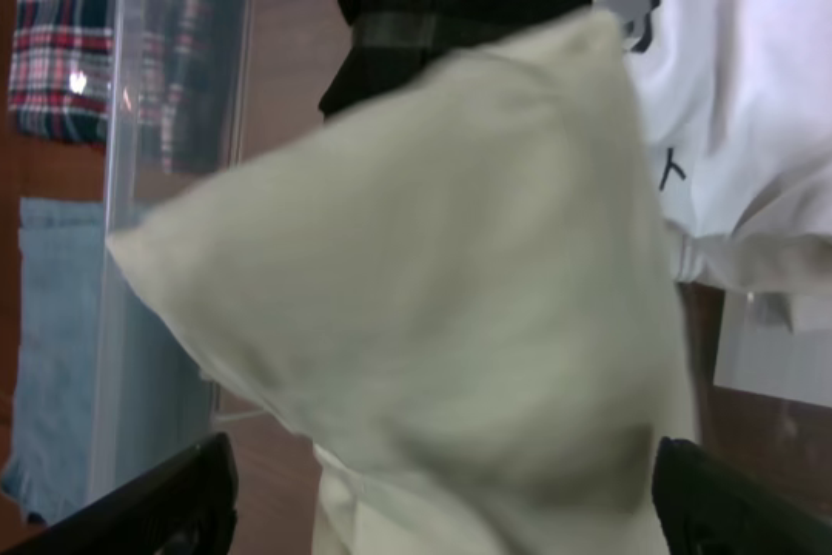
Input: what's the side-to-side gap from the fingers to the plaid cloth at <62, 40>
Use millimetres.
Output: 246 mm to the left
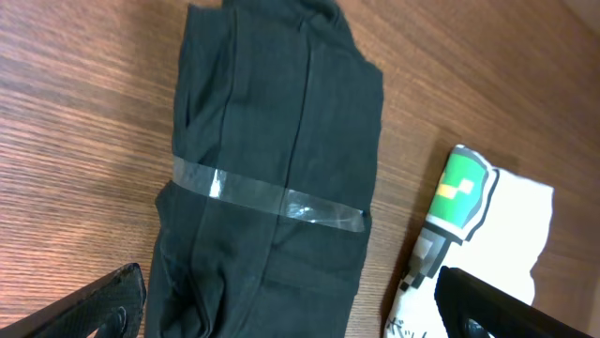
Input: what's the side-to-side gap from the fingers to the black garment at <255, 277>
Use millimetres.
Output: 18 mm to the left
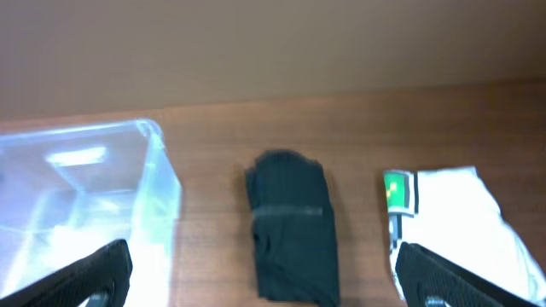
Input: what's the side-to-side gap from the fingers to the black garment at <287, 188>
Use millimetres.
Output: 22 mm to the right
